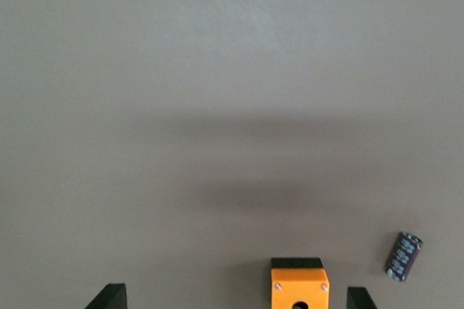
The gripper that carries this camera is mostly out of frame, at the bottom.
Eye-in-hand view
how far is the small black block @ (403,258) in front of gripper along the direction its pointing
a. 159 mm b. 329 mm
b
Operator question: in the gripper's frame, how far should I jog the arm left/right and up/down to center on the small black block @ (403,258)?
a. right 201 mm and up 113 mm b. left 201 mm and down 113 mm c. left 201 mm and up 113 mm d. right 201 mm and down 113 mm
d
